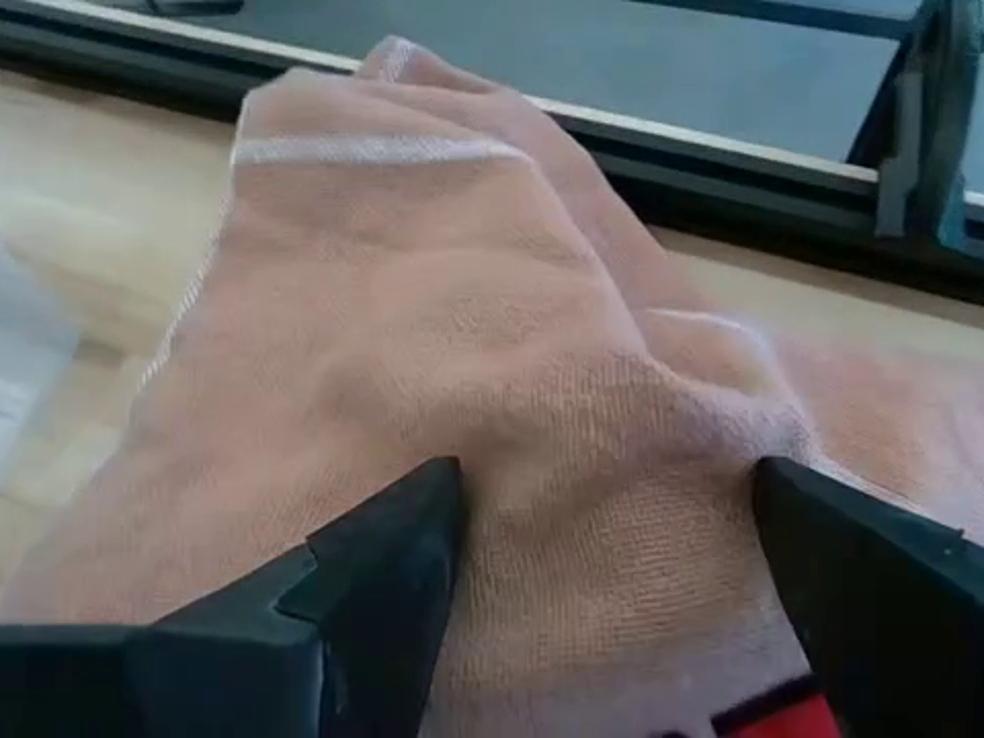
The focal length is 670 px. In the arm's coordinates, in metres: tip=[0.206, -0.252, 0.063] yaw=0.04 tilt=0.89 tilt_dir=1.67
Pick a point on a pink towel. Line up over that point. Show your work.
Pink towel: at (505, 351)
Going straight down, the gripper lands at: (617, 484)
Error right in the image ≈ -0.019 m
Error up in the image ≈ 0.023 m
Image right, in the arm's axes = (cos(yaw), sin(yaw)) = (cos(0.04), sin(0.04)) = (0.999, 0.040)
Image up, in the arm's axes = (-sin(yaw), cos(yaw)) = (-0.040, 0.999)
Move = error right * image right + error up * image up = -0.019 * (0.999, 0.040) + 0.023 * (-0.040, 0.999) = (-0.020, 0.022) m
Goal = tip + move = (0.206, -0.252) + (-0.020, 0.022) = (0.186, -0.230) m
Distance to move = sqrt((-0.020)^2 + 0.022^2) = 0.030 m
Lined up already (within 0.02 m)? 0.030 >= 0.02, so no
